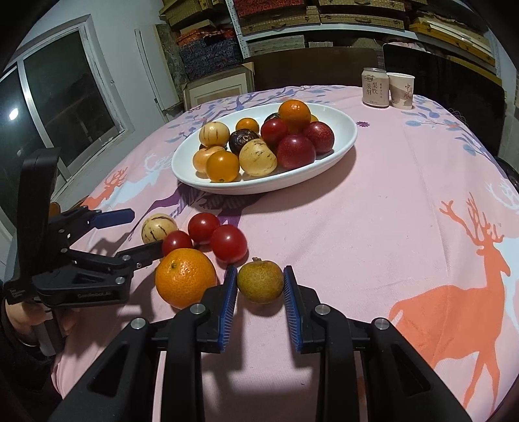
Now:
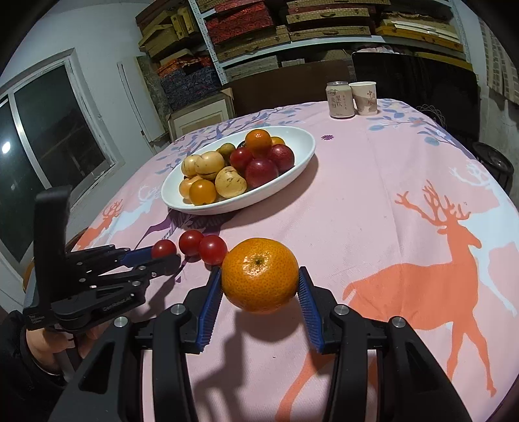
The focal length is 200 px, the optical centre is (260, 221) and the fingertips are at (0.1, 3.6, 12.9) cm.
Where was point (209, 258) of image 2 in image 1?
[223, 253]
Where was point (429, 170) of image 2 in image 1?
[468, 181]
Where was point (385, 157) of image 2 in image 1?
[426, 157]
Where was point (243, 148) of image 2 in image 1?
[277, 119]
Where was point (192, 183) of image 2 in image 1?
[211, 155]
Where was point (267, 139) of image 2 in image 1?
[306, 112]
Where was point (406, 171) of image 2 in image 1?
[446, 177]
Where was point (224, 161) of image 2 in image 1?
[251, 133]
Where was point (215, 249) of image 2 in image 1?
[232, 244]
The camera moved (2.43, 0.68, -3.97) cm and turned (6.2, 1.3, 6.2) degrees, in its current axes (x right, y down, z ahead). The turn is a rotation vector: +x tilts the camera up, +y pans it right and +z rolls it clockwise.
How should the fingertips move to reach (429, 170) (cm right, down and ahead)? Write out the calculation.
In image 1: (468, 181)
Lens distortion: too large to triangulate
Depth by eye ≈ 19.1 cm
Right of the camera ≈ 22.7 cm
Down from the camera ≈ -6.9 cm
Offset = (right, down, depth) - fingertips = (22.7, -6.9, 19.1) - (0.1, 3.6, 12.9) = (22.6, -10.5, 6.2) cm
Is that point where the fingertips would close? no
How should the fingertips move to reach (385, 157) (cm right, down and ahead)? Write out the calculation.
In image 1: (426, 157)
Lens distortion: too large to triangulate
Depth by eye ≈ 24.6 cm
Right of the camera ≈ 18.7 cm
Down from the camera ≈ -9.6 cm
Offset = (right, down, depth) - fingertips = (18.7, -9.6, 24.6) - (0.1, 3.6, 12.9) = (18.6, -13.2, 11.7) cm
Is that point where the fingertips would close? no
